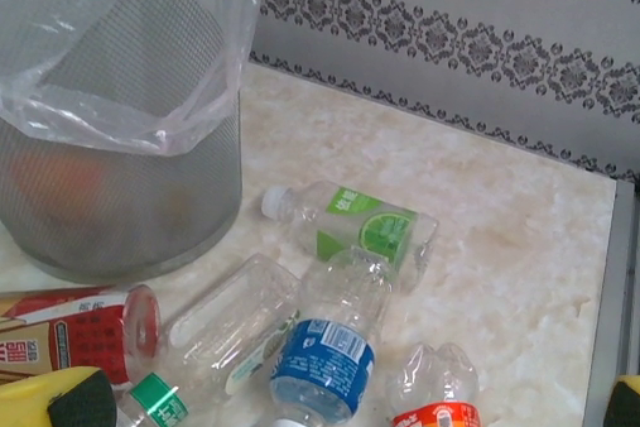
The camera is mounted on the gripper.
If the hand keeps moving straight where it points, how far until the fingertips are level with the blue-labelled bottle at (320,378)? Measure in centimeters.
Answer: 17 cm
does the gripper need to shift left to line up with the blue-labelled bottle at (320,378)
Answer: Yes
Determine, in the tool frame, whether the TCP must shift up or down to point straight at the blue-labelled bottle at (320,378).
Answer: Down
